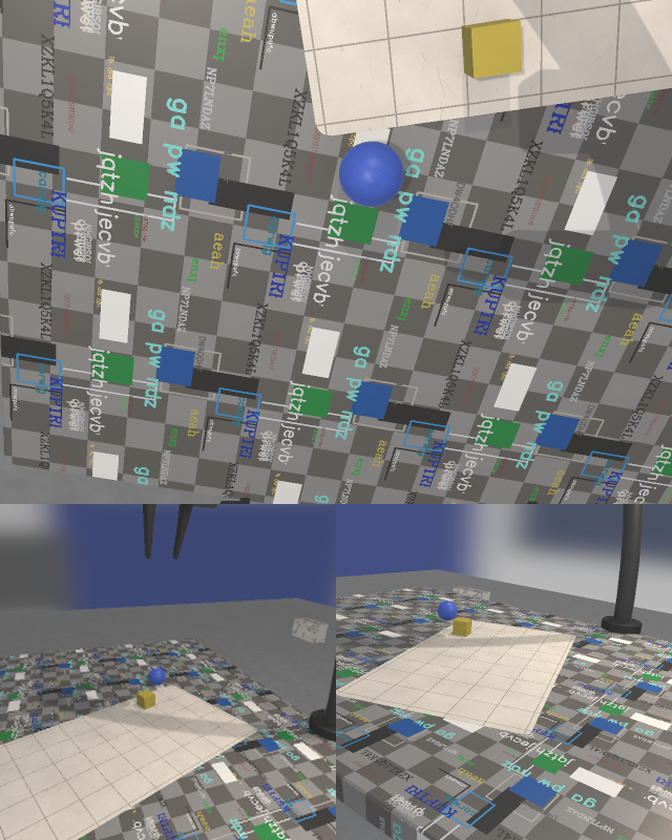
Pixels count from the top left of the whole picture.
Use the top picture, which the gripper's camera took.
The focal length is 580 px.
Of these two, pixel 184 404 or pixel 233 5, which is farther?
pixel 184 404

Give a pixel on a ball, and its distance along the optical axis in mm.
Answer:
(371,174), 358 mm

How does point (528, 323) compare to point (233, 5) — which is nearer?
point (233, 5)

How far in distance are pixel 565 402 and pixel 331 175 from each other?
0.905ft

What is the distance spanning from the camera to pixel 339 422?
19.30 inches

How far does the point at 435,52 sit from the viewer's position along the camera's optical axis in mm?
369

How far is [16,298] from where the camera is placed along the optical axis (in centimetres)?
44.2

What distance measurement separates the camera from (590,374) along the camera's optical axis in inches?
18.50

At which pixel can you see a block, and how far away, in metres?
(491, 48), 0.341 metres

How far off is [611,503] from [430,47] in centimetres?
43.8

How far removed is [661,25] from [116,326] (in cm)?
43.6

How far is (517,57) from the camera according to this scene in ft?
1.12

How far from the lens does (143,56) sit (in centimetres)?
37.0

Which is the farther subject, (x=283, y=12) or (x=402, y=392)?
(x=402, y=392)

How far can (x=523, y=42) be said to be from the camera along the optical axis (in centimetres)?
36.6

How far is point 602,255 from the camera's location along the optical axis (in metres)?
0.43

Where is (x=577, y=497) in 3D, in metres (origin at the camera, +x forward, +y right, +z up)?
(0.525, 0.219, -0.223)

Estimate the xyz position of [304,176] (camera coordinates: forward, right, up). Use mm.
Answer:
(403, -22, 52)
